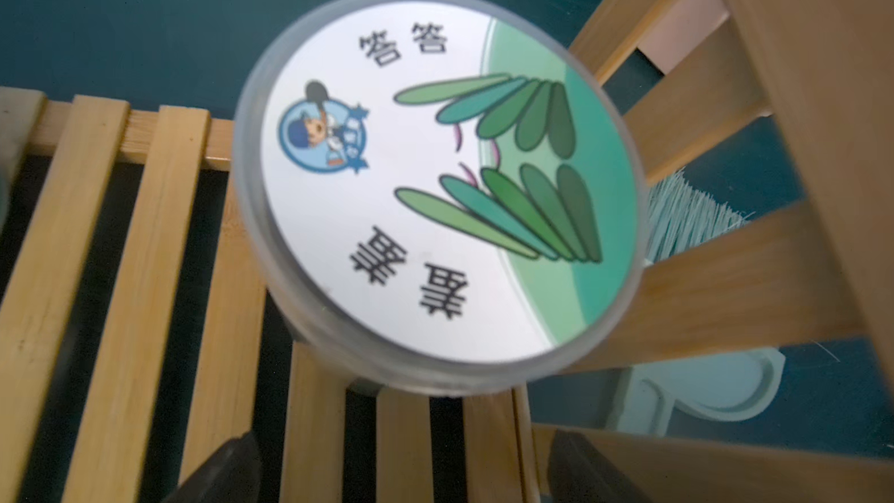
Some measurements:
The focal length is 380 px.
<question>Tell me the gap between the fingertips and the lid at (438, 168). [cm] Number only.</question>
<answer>7</answer>
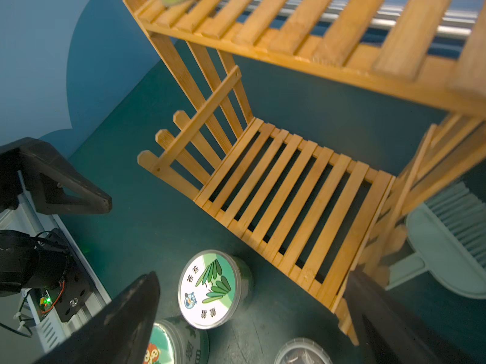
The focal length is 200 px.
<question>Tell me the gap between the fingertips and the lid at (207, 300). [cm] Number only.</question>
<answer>20</answer>
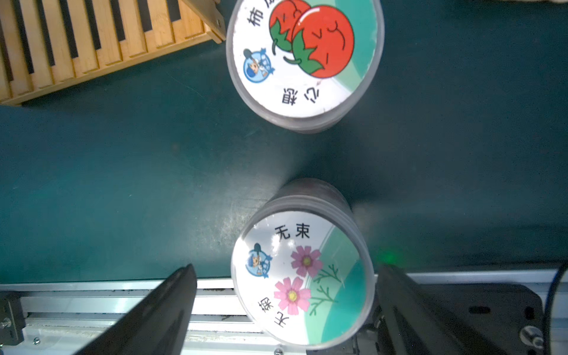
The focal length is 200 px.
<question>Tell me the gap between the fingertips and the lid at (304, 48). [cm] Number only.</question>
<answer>11</answer>
